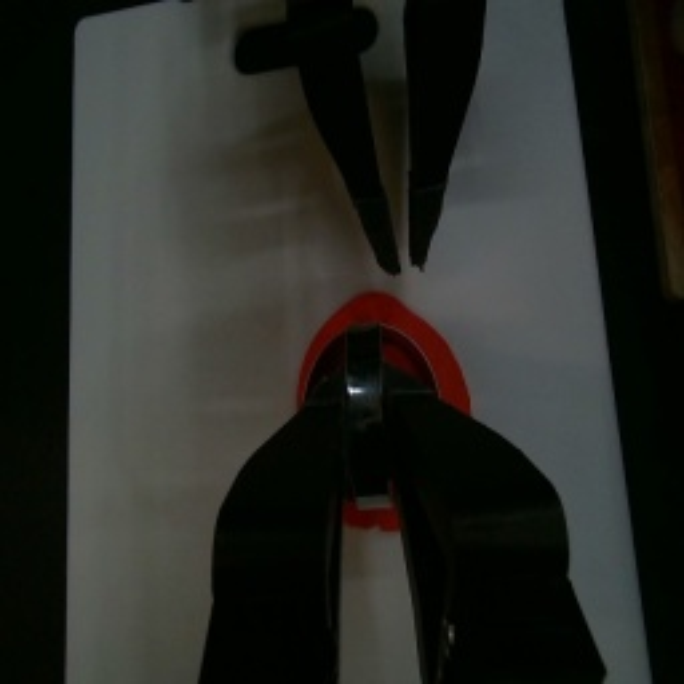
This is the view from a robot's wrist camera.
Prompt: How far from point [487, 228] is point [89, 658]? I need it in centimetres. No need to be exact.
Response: About 26 cm.

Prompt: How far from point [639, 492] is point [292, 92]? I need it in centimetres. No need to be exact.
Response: About 22 cm.

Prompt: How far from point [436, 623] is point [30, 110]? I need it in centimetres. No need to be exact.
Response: About 30 cm.

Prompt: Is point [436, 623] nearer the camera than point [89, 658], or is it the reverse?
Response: Looks like point [436, 623].

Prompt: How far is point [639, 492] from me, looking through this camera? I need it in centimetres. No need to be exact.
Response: Depth: 19 cm.

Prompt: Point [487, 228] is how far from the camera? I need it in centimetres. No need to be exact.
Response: Somewhere near 21 cm.

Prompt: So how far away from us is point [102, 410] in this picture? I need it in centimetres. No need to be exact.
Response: Its depth is about 22 cm.

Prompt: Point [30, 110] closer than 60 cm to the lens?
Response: yep

